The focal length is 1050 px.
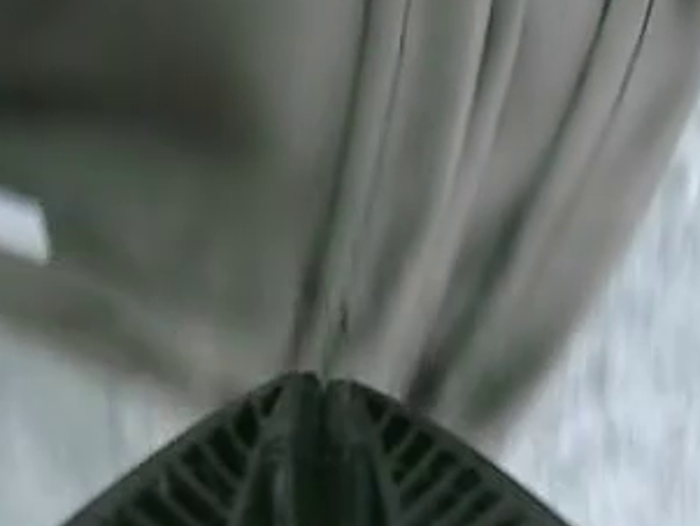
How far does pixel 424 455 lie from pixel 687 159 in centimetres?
10.5

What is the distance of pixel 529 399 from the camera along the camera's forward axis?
193 mm

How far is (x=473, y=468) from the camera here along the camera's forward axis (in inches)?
4.37

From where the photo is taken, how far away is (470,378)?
0.177 meters

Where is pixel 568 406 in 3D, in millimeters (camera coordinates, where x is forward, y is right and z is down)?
(197, 41, 27)

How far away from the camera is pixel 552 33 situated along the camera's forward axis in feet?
0.547

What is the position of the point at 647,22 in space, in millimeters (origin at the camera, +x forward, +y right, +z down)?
(173, 50, -40)

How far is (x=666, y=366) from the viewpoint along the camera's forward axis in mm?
195

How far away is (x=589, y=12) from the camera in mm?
169

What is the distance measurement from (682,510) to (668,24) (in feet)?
0.294

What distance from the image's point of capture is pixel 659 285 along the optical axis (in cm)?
19.5

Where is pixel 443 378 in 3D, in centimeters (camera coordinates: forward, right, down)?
(17.5, 1.5, 1.9)

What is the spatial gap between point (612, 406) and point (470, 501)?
3.85 inches

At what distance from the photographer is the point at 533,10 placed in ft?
0.541

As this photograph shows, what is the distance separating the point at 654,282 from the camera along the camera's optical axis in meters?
0.195

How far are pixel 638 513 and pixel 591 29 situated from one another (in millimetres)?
90
